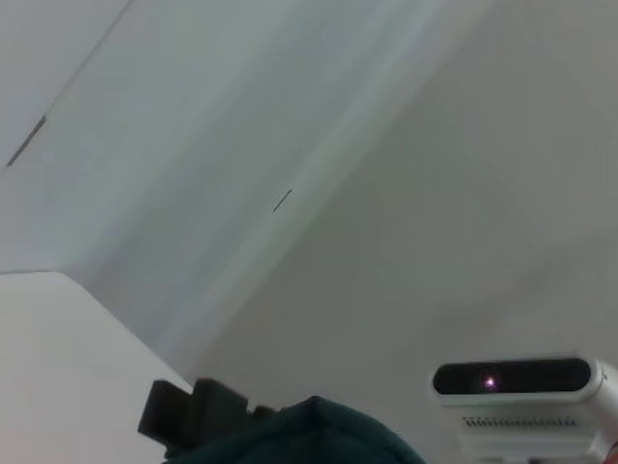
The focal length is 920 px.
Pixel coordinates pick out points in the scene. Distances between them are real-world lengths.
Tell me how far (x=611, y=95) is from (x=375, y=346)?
664 mm

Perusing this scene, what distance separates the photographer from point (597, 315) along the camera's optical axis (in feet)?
5.927

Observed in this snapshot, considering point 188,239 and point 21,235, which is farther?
point 188,239

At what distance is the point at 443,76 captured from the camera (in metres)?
1.838

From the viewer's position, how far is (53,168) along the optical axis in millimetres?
696

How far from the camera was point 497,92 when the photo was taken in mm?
1825

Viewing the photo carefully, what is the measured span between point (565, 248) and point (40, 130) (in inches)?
53.69

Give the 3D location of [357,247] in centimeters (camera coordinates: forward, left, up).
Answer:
(186.8, -9.8, -3.1)

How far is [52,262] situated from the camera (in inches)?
32.70

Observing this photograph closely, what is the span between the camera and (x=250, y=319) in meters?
1.901

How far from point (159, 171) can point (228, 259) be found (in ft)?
1.836

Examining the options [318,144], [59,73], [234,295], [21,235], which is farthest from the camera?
[234,295]

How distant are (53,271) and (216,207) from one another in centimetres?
34.8

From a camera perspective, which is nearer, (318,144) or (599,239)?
(318,144)

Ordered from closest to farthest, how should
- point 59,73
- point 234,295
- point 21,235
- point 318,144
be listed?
point 59,73 < point 21,235 < point 318,144 < point 234,295

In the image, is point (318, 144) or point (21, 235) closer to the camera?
point (21, 235)

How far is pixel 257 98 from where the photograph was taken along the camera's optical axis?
0.996 m

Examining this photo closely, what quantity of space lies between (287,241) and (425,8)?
0.605 metres

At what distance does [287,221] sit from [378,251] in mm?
279

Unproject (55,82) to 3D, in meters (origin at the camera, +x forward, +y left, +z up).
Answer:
(0.609, 0.170, 0.100)

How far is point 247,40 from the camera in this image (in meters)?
0.843

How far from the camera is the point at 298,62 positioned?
40.35 inches

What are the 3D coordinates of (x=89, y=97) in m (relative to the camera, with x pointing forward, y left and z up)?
(0.662, 0.159, 0.098)
